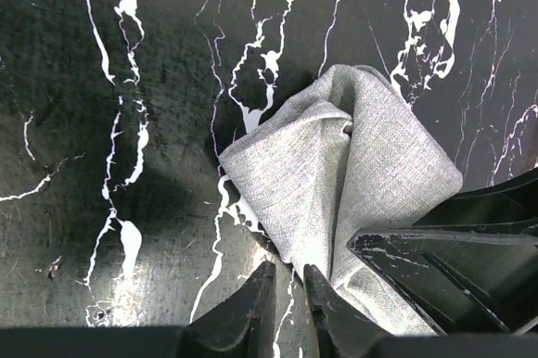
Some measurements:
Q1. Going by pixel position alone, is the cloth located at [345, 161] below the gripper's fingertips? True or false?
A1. false

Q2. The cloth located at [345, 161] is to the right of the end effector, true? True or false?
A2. true

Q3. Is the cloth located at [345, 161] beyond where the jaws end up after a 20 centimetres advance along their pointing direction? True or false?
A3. false

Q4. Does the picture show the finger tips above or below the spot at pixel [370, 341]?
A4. above

